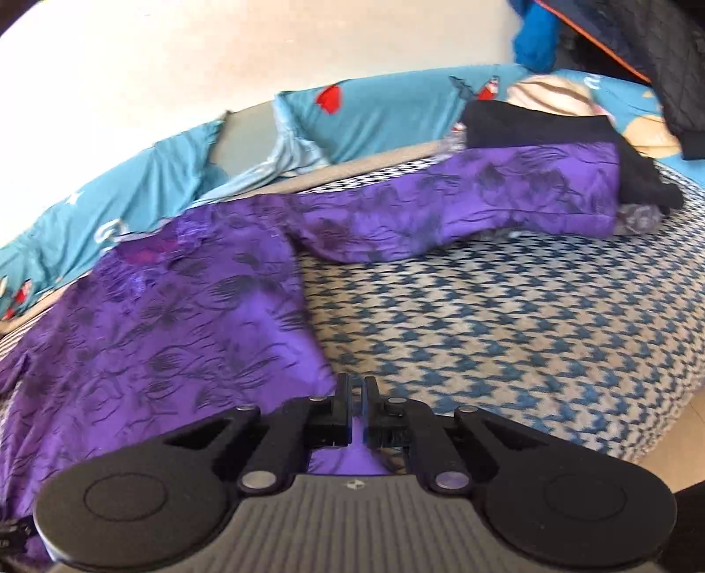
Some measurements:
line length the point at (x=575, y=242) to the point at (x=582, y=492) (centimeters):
31
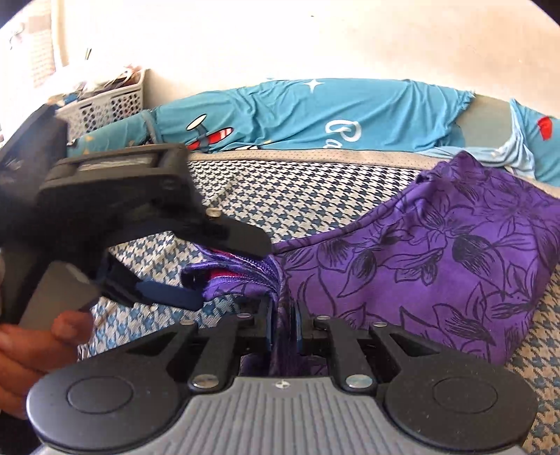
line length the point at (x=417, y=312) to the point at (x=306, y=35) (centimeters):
64
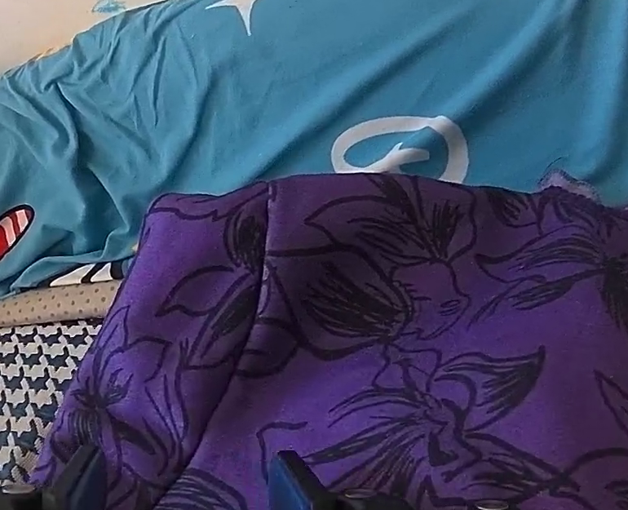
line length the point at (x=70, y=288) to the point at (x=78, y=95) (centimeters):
13
